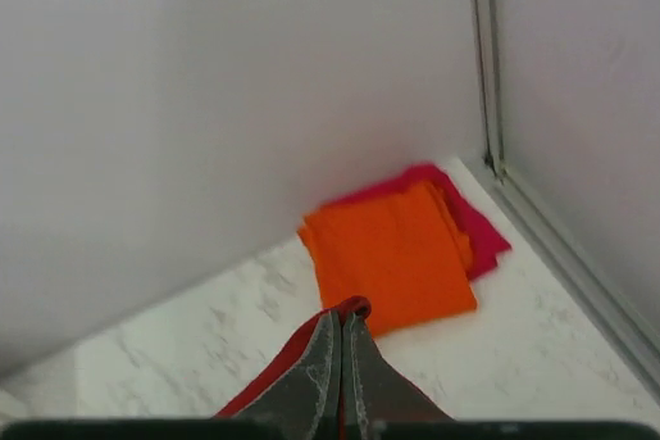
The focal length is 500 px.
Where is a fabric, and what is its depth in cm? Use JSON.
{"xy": [395, 249], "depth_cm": 67.1}
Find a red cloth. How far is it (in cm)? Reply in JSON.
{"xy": [486, 240], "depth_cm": 67.8}
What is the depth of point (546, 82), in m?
0.584
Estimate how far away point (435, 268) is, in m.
0.649
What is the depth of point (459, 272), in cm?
64.2
